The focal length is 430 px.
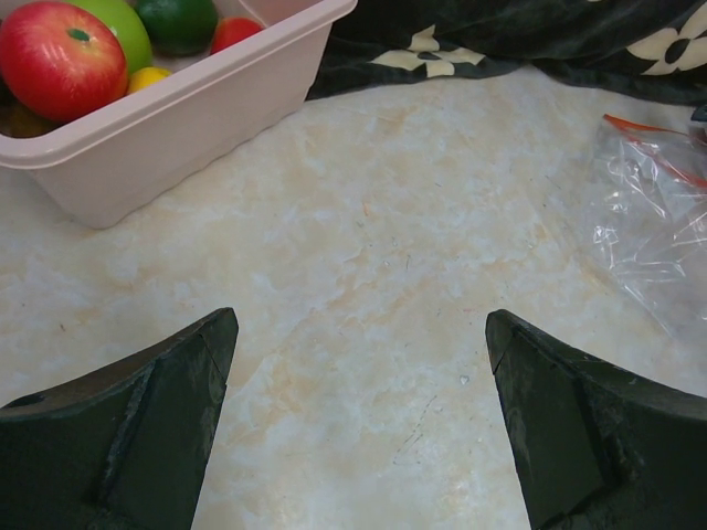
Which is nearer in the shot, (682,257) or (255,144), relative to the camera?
(255,144)

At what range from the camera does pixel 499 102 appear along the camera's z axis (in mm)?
543

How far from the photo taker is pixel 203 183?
0.401 metres

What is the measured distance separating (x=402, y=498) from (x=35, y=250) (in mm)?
356

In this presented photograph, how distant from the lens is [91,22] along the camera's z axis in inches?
11.76

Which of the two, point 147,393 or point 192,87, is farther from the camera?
point 192,87

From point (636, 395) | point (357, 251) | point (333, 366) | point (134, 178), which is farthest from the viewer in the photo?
point (357, 251)

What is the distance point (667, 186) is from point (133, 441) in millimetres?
675

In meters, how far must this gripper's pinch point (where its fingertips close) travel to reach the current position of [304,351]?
0.229

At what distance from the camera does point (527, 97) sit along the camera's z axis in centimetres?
55.9

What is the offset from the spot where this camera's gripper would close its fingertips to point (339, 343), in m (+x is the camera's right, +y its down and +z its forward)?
(-0.018, 0.049, 0.228)

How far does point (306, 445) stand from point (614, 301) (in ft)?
1.190

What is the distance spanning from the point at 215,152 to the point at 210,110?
76 millimetres

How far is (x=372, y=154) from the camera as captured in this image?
46.3cm

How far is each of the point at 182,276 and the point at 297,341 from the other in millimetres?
112

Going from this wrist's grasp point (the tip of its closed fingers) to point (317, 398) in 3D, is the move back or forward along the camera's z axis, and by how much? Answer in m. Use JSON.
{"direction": "forward", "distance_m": 0.207}

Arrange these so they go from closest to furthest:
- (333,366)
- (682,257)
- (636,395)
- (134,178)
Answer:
(636,395) < (134,178) < (333,366) < (682,257)

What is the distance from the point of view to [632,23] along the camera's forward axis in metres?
0.513

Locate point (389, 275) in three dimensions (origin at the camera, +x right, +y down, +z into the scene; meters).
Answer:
(0.029, 0.009, 0.414)

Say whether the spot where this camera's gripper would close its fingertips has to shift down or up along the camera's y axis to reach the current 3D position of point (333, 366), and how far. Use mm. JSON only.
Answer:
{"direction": "down", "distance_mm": 67}

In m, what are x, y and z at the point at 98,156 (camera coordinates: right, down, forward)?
(-0.163, -0.069, 0.268)

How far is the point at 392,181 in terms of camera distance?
17.92 inches

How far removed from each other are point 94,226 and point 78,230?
0.020m

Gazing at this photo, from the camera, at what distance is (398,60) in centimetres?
51.0

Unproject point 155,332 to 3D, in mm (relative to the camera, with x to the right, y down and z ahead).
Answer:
(-163, 54, 343)

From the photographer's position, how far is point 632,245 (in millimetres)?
509

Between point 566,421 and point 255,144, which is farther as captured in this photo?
point 255,144
